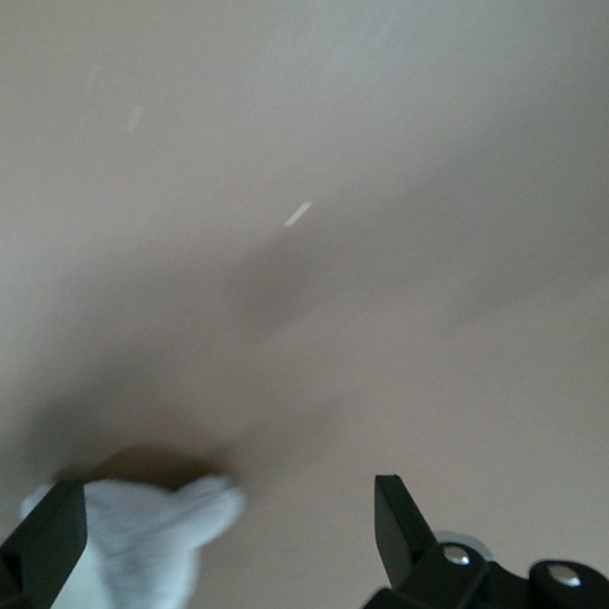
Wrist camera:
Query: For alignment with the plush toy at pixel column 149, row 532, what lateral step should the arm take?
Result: Left: 4.8 centimeters
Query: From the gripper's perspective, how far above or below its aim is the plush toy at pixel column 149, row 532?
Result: Down: 6.8 centimeters
